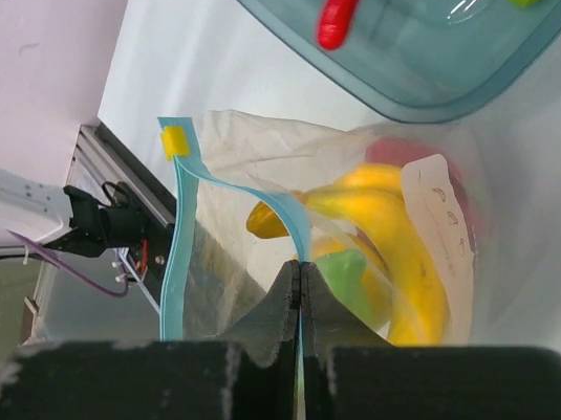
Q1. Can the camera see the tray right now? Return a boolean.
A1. true

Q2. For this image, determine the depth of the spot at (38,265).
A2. The camera is 1017 millimeters from the spot at (38,265).

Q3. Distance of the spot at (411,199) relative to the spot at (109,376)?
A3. Around 206 millimeters.

